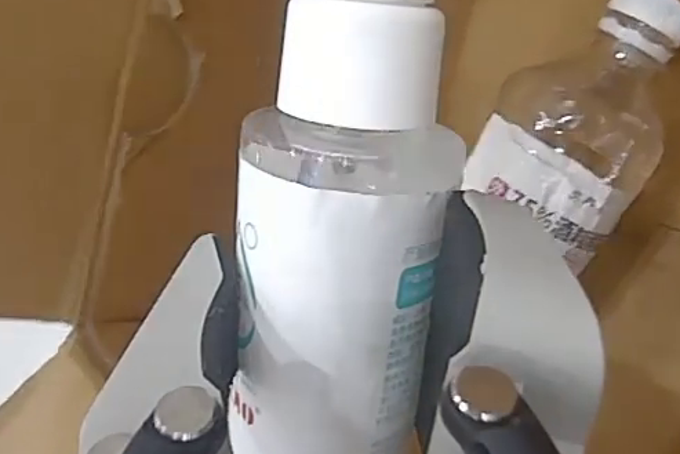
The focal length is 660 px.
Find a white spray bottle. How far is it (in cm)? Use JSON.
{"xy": [345, 169], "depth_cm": 9.7}
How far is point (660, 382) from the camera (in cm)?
25.5
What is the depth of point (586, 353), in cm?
9.2
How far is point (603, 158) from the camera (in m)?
0.235
